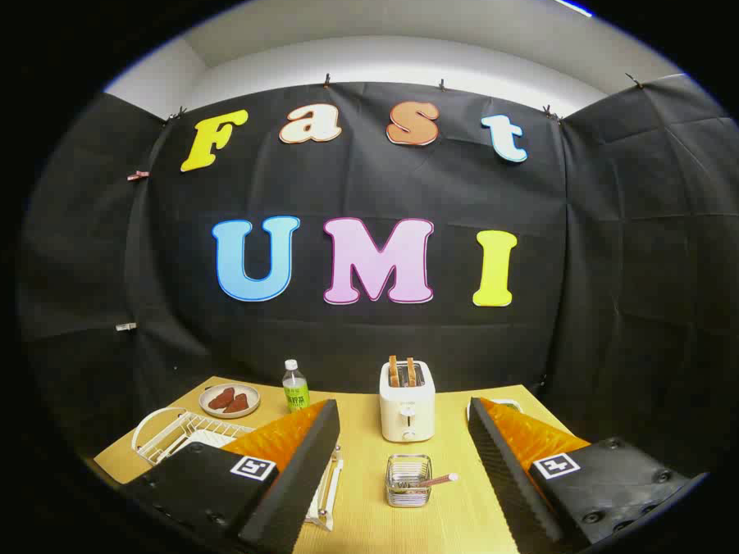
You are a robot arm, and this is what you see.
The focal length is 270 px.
Question: What's the range from the camera to the square black-and-white marker located at column 254, row 467?
Answer: Seen from the camera, the square black-and-white marker located at column 254, row 467 lies at a depth of 2.4 in.

Question: I'd like to know which is nearer the camera: point column 430, row 409 or the plate located at column 230, row 401.
Answer: Comparing point column 430, row 409 and the plate located at column 230, row 401, the smaller distance from the camera belongs to point column 430, row 409.

Question: Point column 413, row 398 or point column 445, row 234: which one is farther away from the camera?
Answer: Between point column 413, row 398 and point column 445, row 234, the more distant from the lens is point column 445, row 234.

Question: For this image, determine the depth of point column 309, row 307.
Answer: The camera is separated from point column 309, row 307 by 32.2 in.

